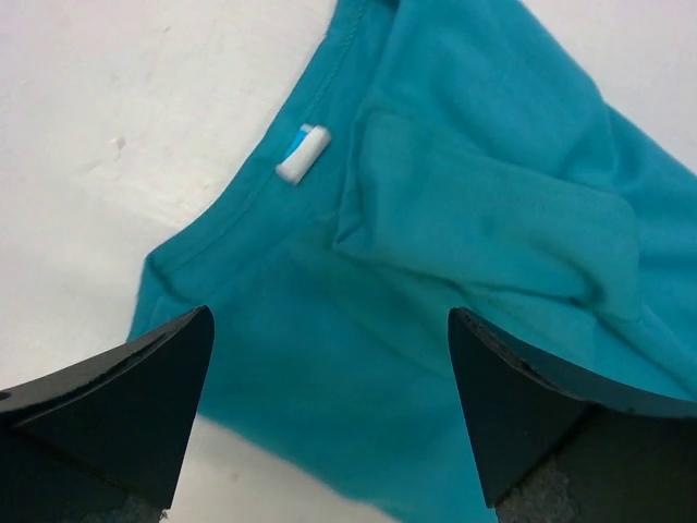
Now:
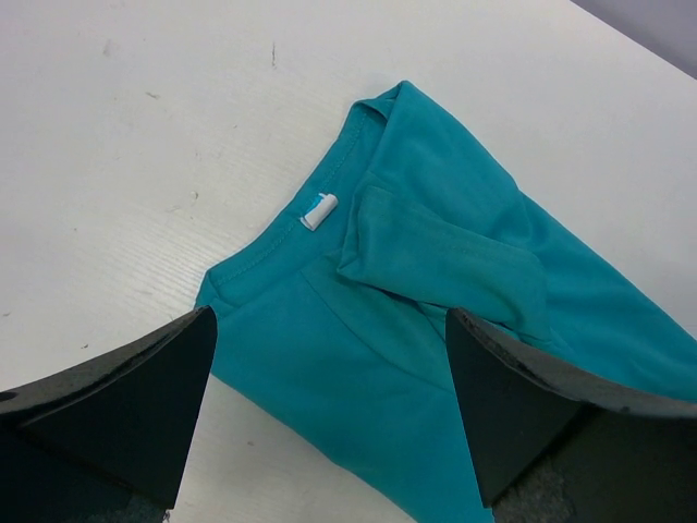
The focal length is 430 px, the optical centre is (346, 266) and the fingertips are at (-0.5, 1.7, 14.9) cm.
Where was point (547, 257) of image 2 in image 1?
[640, 200]
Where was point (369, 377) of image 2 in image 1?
[388, 387]
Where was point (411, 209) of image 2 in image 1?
[439, 144]
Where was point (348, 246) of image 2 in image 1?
[348, 208]
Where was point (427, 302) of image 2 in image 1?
[466, 280]
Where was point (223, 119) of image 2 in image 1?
[149, 19]
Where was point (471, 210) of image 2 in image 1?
[530, 137]
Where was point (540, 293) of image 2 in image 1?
[629, 254]
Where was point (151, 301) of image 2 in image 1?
[75, 303]
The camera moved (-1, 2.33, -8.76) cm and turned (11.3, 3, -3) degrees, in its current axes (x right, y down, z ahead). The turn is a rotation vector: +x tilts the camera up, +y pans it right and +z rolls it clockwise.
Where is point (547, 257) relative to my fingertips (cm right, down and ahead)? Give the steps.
In image 1: (640, 200)
Lens distortion: small
With the camera's turn undone = (640, 200) rotated by (-11.3, -3, 3) degrees = (607, 300)
Parallax in x = 607 - 547 = 60 px
Pixels from centre = 607 - 346 = 261 px
Depth = (focal length × move right - pixels from centre × move ahead) / parallax = (430 × (-1) - 261 × (-8.76)) / 60 = (-430 - (-2286.36)) / 60 = 1856.36 / 60 = 30.9 cm
Right of the camera = (x - centre x) × depth / focal length = (547 - 346) × 30.9 / 430 = 14.4 cm
Down from the camera = (y - centre y) × depth / focal length = (257 - 266) × 30.9 / 430 = -0.6 cm
From the fingertips = (right, down, depth) - fingertips = (14.4, -0.6, 30.9) - (-0.5, 1.7, 14.9) = (14.9, -2.3, 16.0) cm
Between the fingers? no
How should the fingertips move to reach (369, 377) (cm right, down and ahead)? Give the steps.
In image 1: (388, 387)
Lens distortion: small
With the camera's turn undone = (388, 387) rotated by (-11.3, -3, 3) degrees = (359, 486)
Parallax in y = 486 - 377 = 109 px
Pixels from centre = 486 - 266 = 220 px
Depth = (focal length × move down - pixels from centre × move ahead) / parallax = (430 × 2.33 - 220 × (-8.76)) / 109 = (1001.9 - (-1927.2)) / 109 = 2929.1 / 109 = 26.9 cm
Right of the camera = (x - centre x) × depth / focal length = (369 - 346) × 26.9 / 430 = 1.4 cm
Down from the camera = (y - centre y) × depth / focal length = (377 - 266) × 26.9 / 430 = 6.9 cm
From the fingertips = (right, down, depth) - fingertips = (1.4, 6.9, 26.9) - (-0.5, 1.7, 14.9) = (1.9, 5.2, 12.0) cm
Between the fingers? no
